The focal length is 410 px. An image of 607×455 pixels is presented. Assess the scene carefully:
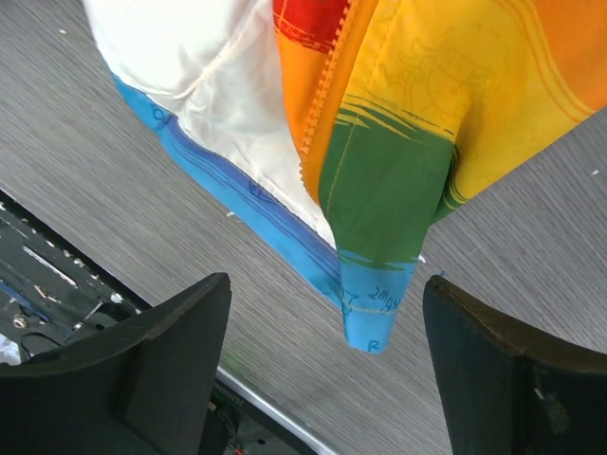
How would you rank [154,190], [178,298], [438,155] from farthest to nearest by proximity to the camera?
[154,190] > [438,155] > [178,298]

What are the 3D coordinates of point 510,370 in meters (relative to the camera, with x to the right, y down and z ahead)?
(0.039, 0.027, 0.074)

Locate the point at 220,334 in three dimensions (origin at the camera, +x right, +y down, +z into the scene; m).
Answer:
(-0.028, 0.036, 0.142)

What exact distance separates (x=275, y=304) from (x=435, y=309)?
0.133m

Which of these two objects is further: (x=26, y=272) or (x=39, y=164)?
(x=26, y=272)

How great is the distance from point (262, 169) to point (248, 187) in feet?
0.041

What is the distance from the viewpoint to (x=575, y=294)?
0.659 ft

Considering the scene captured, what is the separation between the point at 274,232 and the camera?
21.5cm

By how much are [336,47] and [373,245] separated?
0.233ft

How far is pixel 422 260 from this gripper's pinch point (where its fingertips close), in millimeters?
82

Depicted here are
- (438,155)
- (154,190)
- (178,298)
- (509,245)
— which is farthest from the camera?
(154,190)

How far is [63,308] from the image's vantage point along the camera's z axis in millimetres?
283

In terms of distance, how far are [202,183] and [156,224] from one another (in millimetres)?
44

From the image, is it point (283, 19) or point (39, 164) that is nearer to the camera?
point (283, 19)

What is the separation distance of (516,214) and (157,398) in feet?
0.556

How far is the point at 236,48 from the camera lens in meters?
0.143

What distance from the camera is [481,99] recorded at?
0.441 ft

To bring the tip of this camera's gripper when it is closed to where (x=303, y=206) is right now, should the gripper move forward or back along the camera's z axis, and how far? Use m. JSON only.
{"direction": "forward", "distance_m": 0.057}

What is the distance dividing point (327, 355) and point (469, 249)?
113mm

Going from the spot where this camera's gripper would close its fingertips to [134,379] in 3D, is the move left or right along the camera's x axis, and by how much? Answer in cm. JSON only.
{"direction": "left", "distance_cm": 4.0}

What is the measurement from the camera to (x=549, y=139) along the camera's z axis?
132 mm

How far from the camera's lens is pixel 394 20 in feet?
0.402

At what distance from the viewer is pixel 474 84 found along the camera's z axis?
0.132 metres

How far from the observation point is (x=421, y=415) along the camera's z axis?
268mm

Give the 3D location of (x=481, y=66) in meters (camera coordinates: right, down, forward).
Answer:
(0.057, -0.052, 0.128)

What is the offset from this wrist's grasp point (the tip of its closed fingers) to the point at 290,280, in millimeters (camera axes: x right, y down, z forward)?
(-14, 10, 85)

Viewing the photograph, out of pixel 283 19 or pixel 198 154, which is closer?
pixel 283 19
